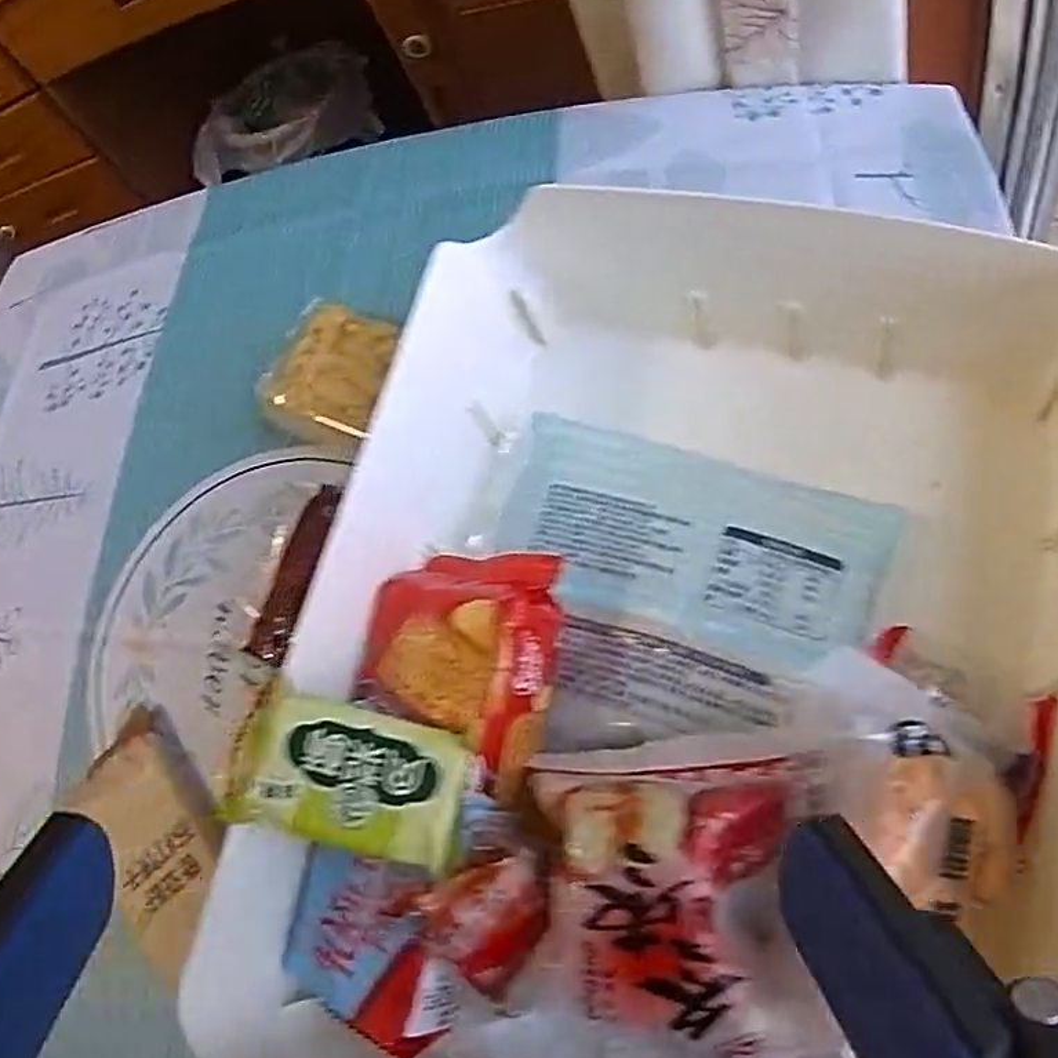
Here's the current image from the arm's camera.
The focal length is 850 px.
| the white bin depth value | 11.3 inches |
| the green packet depth value | 9.4 inches |
| width (the green packet) | 1.6 inches |
| the green packet estimated length | 2.5 inches |
